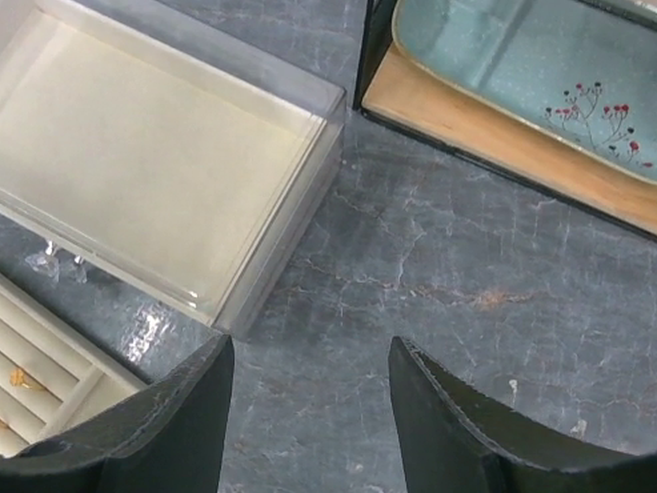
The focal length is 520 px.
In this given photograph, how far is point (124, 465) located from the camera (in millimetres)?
69

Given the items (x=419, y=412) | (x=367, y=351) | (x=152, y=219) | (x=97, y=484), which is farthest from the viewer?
(x=367, y=351)

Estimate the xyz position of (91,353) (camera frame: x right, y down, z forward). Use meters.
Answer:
(-0.145, 0.065, 0.310)

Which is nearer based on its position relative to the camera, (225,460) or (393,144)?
(225,460)

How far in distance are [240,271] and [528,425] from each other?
192mm

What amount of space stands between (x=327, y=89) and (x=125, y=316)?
0.642 feet

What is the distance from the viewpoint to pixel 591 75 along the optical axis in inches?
14.10

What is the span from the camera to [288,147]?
31.7cm

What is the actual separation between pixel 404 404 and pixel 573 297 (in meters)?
0.253

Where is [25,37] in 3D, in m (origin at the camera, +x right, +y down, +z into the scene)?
(-0.198, -0.136, 0.341)

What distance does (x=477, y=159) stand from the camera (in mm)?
361

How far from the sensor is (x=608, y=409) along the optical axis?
0.325 meters

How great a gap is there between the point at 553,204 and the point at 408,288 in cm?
11.7

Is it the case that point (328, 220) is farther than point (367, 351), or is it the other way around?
point (328, 220)

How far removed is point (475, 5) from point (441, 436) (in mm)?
350

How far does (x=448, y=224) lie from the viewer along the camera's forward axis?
35.6 centimetres

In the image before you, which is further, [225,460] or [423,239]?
[423,239]

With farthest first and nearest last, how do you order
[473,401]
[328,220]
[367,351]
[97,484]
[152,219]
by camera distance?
[328,220], [367,351], [152,219], [473,401], [97,484]

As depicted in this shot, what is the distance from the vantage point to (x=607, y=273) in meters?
0.348

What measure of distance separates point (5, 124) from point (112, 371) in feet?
0.557

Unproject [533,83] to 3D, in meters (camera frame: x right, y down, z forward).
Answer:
(0.136, -0.108, 0.354)

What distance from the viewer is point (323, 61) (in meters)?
0.387

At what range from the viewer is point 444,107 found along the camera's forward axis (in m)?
0.362
